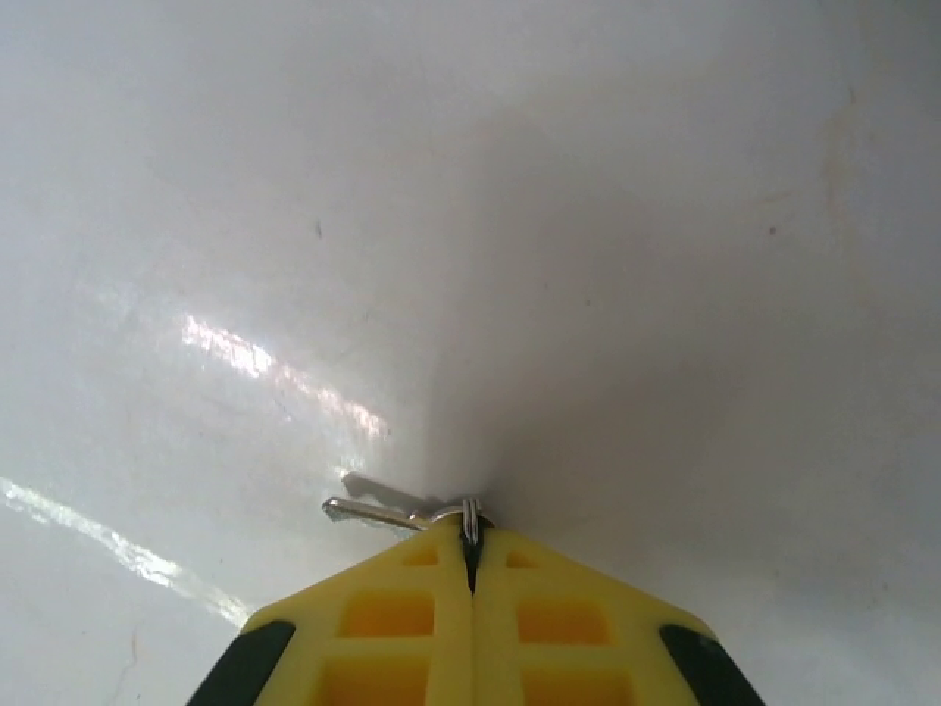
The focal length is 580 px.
Which way should the end effector shift to line up with the key at (x=368, y=514), left or right? Hmm, left.
Need depth of the key at (x=368, y=514) from the camera. Somewhere near 10.0cm.
how far is the key at (x=368, y=514) off the gripper line vertically in the hand cam 0.2cm up in the wrist view.
